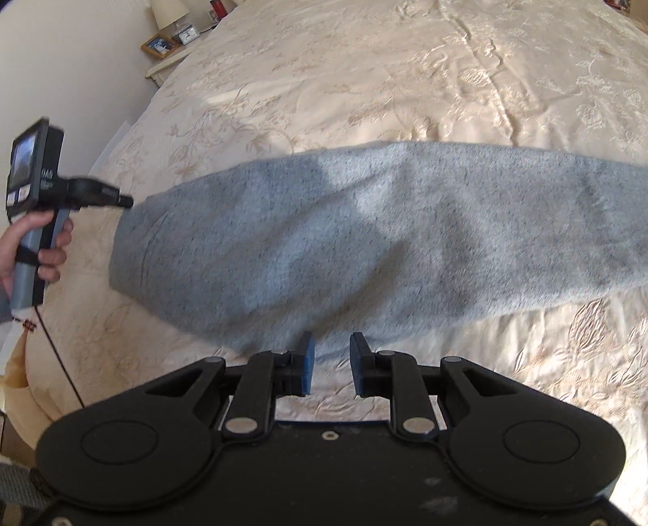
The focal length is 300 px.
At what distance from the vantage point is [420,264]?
0.253m

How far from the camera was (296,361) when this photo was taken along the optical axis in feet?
0.327

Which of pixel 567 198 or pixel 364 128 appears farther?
pixel 364 128

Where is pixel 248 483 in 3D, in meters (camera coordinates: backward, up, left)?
(-0.041, -0.037, 0.015)

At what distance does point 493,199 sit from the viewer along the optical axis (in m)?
0.262

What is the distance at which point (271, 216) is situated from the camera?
0.314 m

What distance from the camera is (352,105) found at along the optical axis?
0.376 metres

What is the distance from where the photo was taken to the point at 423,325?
22.3 centimetres

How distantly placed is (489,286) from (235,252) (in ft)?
0.795

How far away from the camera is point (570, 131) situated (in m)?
0.276

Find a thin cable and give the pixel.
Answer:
(61, 364)

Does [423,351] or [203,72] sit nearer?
[423,351]

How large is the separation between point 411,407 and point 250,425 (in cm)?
3.6

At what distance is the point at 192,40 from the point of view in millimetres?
1234

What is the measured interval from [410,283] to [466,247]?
0.062 m

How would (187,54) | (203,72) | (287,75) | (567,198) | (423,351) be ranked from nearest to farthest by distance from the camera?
(423,351) < (567,198) < (287,75) < (203,72) < (187,54)

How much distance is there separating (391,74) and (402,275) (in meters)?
0.344

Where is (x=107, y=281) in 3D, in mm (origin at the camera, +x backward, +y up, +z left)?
(-352, -20, 331)
